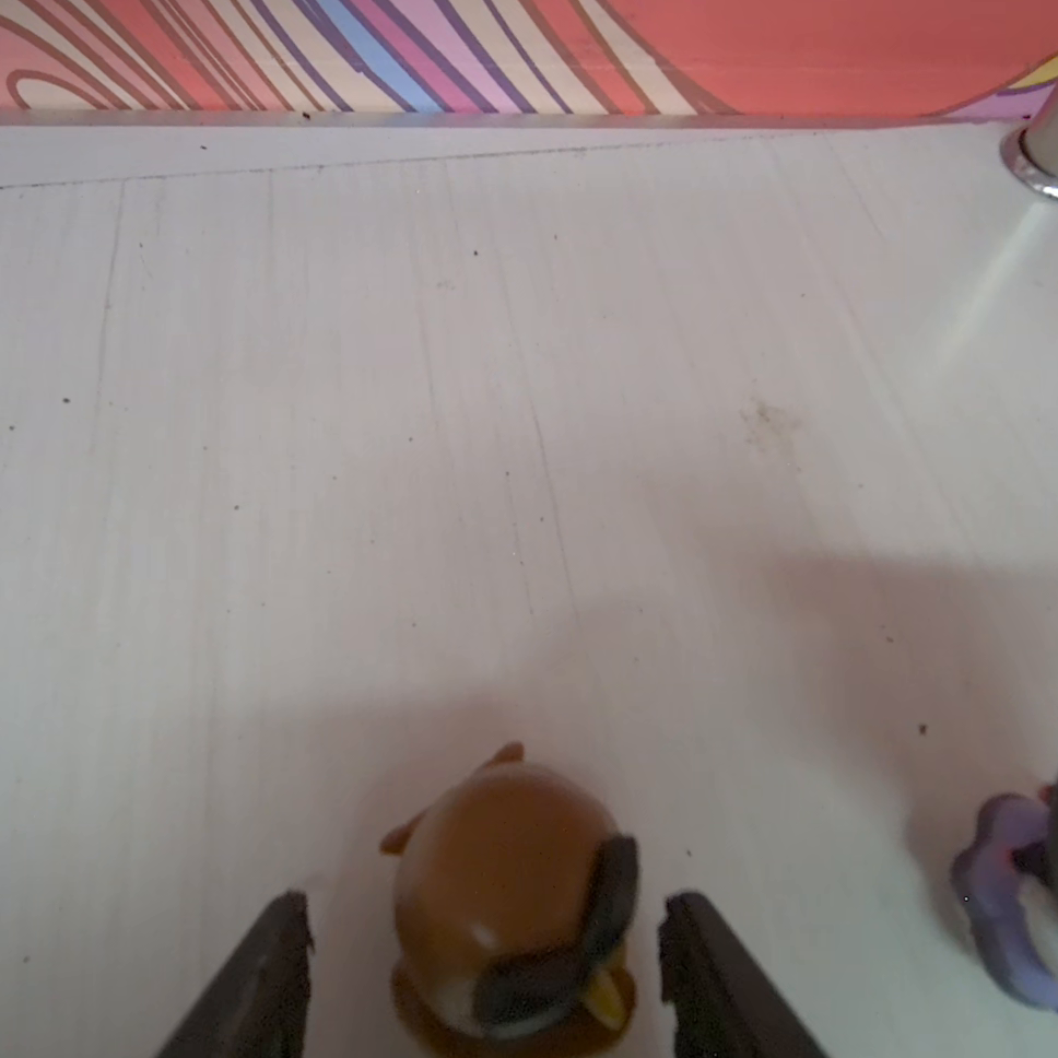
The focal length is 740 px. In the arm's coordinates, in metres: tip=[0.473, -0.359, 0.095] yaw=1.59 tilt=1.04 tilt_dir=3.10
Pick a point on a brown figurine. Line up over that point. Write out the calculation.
Brown figurine: at (501, 858)
Going straight down, the gripper lands at: (485, 937)
Gap right in the picture ~ -0.002 m
Gap up in the picture ~ 0.004 m
Picture right, in the arm's axes = (cos(yaw), sin(yaw)) = (cos(1.59), sin(1.59)) = (-0.019, 1.000)
Picture up, in the arm's axes = (-sin(yaw), cos(yaw)) = (-1.000, -0.019)
Move = gap right * picture right + gap up * picture up = -0.002 * (-0.019, 1.000) + 0.004 * (-1.000, -0.019) = (-0.004, -0.002) m
New position = tip + move = (0.473, -0.359) + (-0.004, -0.002) = (0.469, -0.361) m
Distance to move = sqrt((-0.004)**2 + (-0.002)**2) = 0.004 m
Lined up before moving (within 0.02 m)? 0.004 < 0.02, so yes
